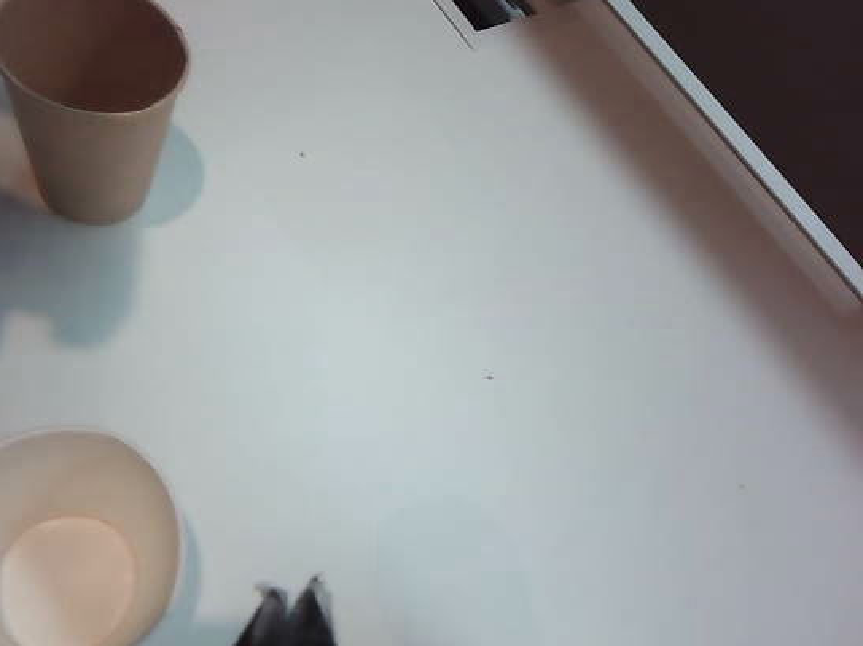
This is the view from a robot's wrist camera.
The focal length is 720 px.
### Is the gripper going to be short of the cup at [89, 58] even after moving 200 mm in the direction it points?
Yes.

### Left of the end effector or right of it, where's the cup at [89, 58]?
Left.

